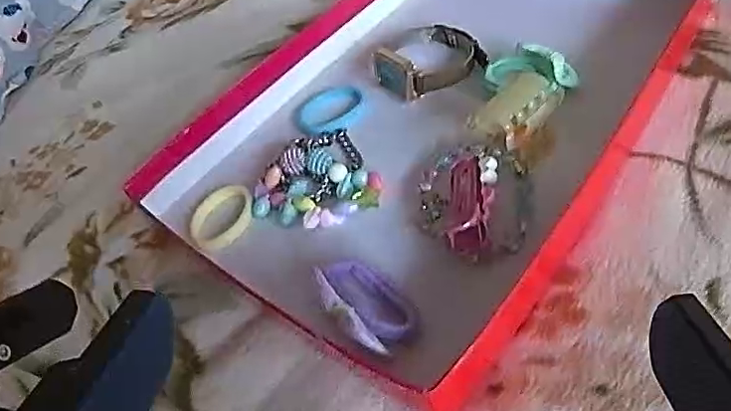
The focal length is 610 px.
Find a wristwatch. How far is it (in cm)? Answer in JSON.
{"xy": [397, 73], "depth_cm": 33.9}
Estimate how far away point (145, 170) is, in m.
0.32
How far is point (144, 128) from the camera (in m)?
0.43
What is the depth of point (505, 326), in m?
0.20
